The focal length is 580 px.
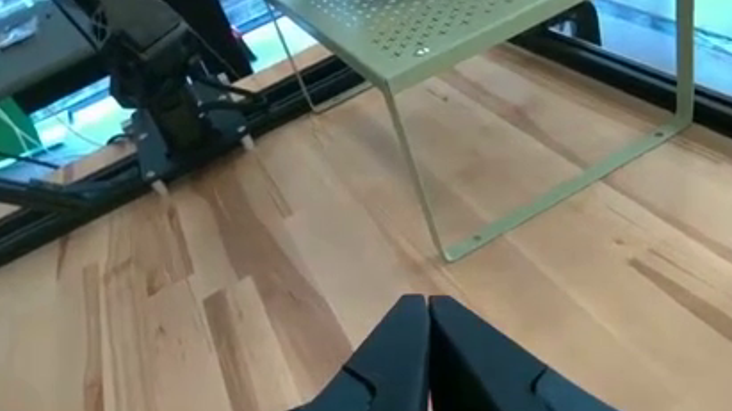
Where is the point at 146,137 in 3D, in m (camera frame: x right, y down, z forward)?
(-0.261, -0.080, 0.693)

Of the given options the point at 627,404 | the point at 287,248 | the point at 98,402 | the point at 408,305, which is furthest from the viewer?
the point at 287,248

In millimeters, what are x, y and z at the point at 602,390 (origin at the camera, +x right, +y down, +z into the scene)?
(128, 100, 306)

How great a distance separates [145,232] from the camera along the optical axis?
1.905ft

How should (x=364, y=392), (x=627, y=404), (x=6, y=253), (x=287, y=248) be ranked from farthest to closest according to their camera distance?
(x=6, y=253)
(x=287, y=248)
(x=627, y=404)
(x=364, y=392)

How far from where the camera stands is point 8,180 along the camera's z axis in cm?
59.0

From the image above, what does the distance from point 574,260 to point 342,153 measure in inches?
10.60

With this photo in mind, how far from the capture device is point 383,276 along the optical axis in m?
0.426

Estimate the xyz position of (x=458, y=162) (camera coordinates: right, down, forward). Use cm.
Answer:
(8.2, -3.7, 50.8)

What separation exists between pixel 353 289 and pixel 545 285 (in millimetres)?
137

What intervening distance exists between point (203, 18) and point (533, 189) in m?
0.767

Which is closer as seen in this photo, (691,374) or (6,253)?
(691,374)

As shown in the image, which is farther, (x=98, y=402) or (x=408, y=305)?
(x=98, y=402)

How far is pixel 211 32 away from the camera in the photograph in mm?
1027

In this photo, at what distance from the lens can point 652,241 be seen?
14.68 inches

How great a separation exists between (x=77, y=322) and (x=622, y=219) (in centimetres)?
44.8

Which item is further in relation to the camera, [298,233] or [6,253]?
[6,253]

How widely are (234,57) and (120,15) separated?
1.633ft

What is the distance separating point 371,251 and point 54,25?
96.5cm

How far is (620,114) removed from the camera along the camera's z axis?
48.7 cm

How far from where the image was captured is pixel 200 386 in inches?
15.70

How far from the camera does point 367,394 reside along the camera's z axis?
6.7cm

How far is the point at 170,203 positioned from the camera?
609 mm
